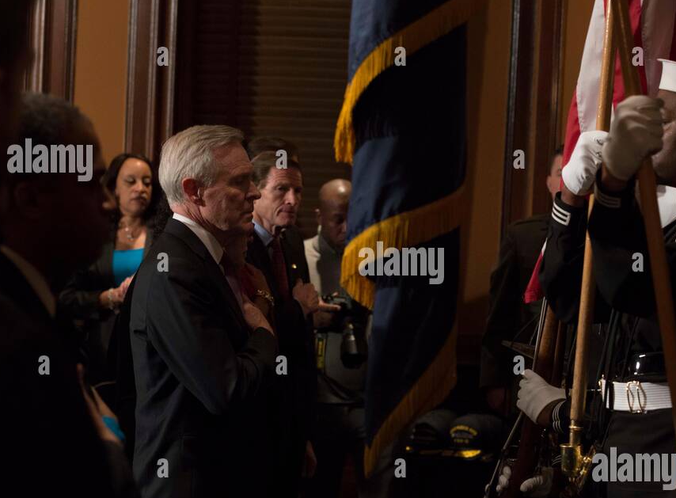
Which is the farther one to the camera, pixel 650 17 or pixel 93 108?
pixel 93 108

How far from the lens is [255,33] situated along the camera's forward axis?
525 centimetres

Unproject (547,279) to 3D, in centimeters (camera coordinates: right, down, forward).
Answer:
(48, 7, 258)

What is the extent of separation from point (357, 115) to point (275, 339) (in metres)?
0.68

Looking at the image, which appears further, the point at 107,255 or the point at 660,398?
the point at 107,255

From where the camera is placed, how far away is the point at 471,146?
8.04 feet

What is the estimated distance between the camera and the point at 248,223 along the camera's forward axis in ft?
9.56

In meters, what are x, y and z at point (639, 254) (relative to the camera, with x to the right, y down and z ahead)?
(0.57, 0.01, 2.14)

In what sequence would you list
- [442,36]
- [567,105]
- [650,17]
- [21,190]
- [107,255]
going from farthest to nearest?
[567,105], [107,255], [650,17], [442,36], [21,190]

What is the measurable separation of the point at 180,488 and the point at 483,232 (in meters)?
2.65

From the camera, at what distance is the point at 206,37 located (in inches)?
206

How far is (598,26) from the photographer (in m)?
3.16

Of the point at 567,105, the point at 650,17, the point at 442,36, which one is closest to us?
the point at 442,36

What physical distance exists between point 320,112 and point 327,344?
1.27 metres

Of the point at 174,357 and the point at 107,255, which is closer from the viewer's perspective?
the point at 174,357

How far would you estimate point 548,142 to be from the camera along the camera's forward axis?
4885 mm

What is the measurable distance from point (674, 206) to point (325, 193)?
226 centimetres

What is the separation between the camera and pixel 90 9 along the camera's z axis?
200 inches

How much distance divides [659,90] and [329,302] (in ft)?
6.48

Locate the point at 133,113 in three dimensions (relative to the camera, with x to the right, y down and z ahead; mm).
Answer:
(-887, -587, 5037)

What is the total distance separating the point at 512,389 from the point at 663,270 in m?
2.27

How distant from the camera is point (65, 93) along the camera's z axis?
200 inches

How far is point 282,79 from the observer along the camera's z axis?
17.1 feet
